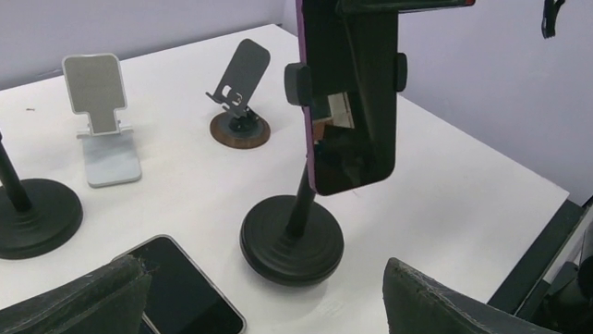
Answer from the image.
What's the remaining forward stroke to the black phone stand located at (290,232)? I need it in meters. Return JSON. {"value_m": 0.180}
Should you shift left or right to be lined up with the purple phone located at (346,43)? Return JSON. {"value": "right"}
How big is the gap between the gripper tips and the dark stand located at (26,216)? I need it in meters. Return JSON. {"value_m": 0.392}
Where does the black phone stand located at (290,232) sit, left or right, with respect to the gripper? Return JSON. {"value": "right"}
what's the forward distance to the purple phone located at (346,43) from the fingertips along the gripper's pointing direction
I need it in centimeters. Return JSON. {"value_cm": 16.7}
